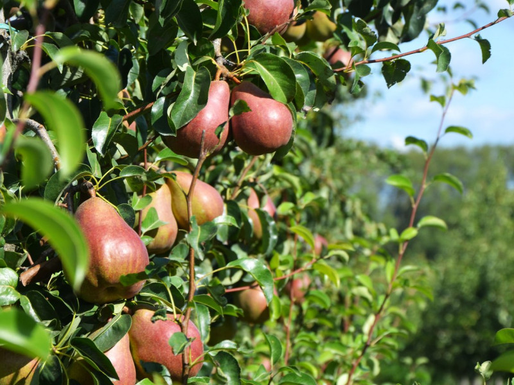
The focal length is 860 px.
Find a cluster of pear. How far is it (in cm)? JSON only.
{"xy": [241, 125], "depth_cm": 91.2}
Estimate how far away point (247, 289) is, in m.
1.256
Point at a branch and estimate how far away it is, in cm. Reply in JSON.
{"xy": [426, 47], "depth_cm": 98.3}
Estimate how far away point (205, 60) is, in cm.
90.7
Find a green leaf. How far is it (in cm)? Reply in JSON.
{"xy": [94, 72], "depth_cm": 58.9}
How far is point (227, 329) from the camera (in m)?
1.205
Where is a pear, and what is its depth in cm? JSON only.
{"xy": [108, 253], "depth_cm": 82.0}
